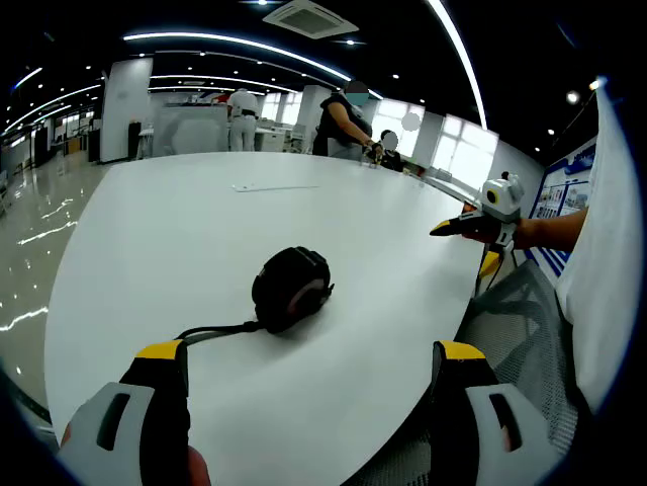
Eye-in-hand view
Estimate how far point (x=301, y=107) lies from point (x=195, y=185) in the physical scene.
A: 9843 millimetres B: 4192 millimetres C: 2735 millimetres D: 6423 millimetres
D
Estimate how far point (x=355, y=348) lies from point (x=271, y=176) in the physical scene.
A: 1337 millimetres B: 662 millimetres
B
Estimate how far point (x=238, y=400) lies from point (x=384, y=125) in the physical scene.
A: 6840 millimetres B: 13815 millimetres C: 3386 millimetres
A
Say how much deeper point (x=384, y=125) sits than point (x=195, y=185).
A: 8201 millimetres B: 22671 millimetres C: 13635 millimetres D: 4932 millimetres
D
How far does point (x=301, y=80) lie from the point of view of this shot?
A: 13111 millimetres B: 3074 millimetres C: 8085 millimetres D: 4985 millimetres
D
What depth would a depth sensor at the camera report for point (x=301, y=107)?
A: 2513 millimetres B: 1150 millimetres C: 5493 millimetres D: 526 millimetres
C
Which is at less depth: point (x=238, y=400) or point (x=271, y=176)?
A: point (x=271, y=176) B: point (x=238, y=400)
B
